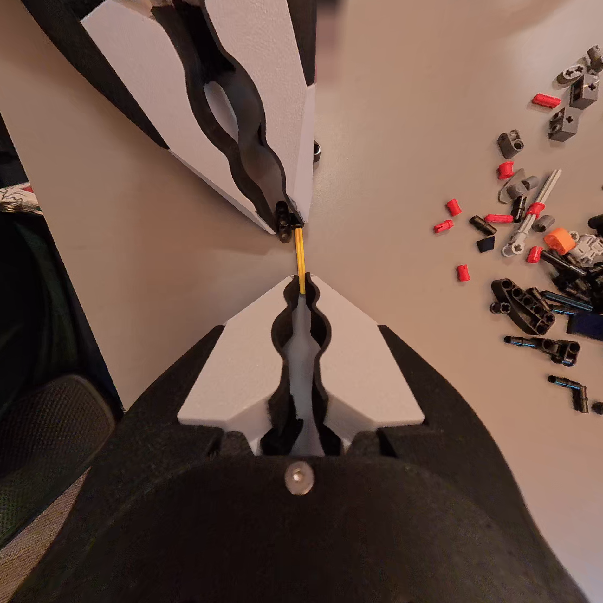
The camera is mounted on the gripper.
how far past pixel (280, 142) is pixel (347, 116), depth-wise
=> 0.053 meters
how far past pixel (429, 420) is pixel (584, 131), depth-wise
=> 0.101 meters
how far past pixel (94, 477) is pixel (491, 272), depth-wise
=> 0.107 meters
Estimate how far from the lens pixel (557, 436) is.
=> 0.155 meters
